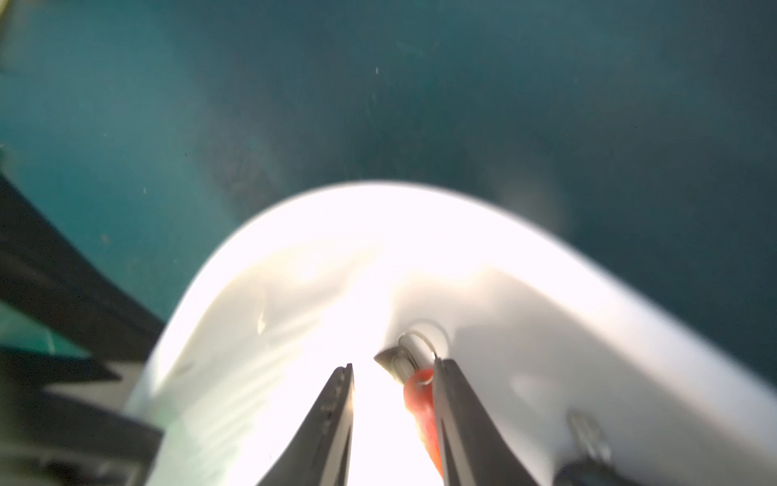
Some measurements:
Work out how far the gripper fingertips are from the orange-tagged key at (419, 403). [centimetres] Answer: The orange-tagged key at (419, 403) sits 1.0 centimetres from the gripper's fingertips.
